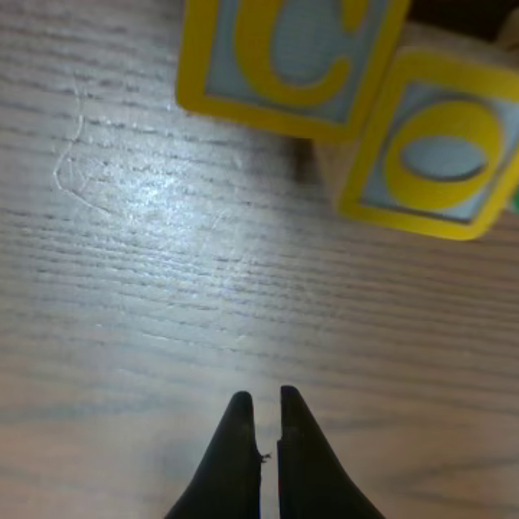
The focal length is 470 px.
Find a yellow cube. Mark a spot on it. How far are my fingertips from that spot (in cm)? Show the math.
Where the fingertips would meet: pixel (252, 429), depth ≈ 9.5 cm
Yellow cube: pixel (284, 58), depth ≈ 6.7 cm
Ahead = object depth - fingertip depth = 6.7 - 9.5 = -2.8 cm
Right of the fingertips ≈ 0.5 cm
Down from the fingertips ≈ -6.3 cm
Straight-line distance = √(ahead² + right² + down²) = √((-2.8)² + 0.5² + (-6.3)²) = 6.9 cm
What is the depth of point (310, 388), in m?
0.160
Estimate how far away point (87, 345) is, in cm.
14.6
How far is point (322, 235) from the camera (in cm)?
12.2
